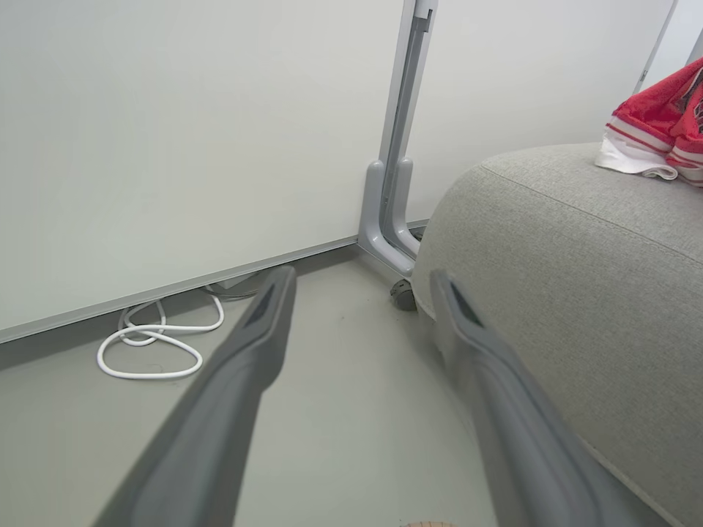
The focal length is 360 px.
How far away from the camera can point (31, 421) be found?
1.502 ft

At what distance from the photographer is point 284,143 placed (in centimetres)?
55.8

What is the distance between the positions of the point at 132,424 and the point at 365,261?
0.514 m

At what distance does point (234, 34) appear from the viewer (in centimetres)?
44.1

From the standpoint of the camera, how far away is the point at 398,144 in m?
0.698

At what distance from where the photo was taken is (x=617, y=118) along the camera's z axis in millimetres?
375

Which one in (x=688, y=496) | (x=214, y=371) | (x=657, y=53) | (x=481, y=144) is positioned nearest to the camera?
(x=214, y=371)

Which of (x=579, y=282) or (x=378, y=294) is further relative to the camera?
(x=378, y=294)

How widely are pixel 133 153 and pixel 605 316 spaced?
552 millimetres

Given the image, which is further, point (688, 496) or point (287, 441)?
point (287, 441)

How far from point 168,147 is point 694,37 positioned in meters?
1.531

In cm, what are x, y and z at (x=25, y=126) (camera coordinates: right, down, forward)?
(-34.1, -14.4, 37.7)

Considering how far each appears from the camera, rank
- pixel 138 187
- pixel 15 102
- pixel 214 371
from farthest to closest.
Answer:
pixel 138 187 > pixel 15 102 > pixel 214 371

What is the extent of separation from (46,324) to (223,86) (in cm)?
39.9

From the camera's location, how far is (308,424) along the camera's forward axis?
490 millimetres

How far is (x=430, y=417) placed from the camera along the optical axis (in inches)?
20.21

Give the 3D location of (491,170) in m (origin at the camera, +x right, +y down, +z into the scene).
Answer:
(0.174, -0.117, 0.431)

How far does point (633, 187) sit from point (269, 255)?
0.543 meters

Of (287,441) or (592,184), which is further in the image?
(287,441)

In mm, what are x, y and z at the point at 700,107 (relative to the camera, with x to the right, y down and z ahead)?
(360, -162, 327)

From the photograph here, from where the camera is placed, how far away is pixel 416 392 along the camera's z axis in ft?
1.795

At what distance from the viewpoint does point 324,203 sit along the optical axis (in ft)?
2.196

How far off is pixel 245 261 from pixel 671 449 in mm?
601
